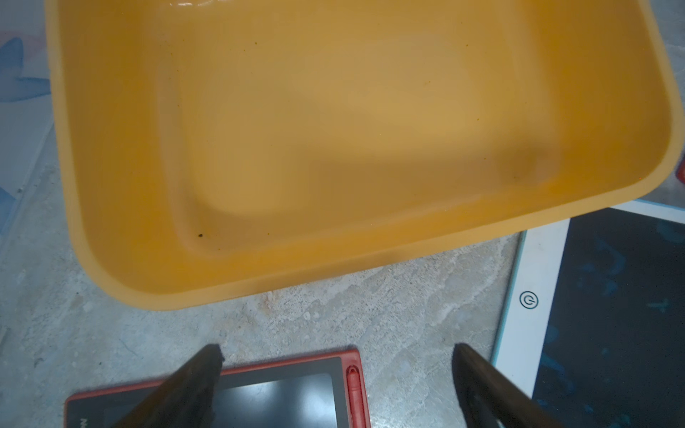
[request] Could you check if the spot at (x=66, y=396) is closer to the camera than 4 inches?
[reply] no
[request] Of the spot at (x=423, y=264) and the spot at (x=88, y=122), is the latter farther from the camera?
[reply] no
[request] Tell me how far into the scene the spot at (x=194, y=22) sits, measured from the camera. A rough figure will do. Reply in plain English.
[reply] Roughly 8 inches from the viewpoint.
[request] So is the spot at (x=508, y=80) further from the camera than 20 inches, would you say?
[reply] no
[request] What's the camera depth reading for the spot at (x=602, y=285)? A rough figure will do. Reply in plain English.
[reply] Roughly 8 inches from the viewpoint.
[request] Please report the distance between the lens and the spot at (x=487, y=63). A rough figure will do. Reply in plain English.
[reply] 8 inches.
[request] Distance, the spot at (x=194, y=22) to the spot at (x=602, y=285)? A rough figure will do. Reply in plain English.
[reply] approx 15 inches
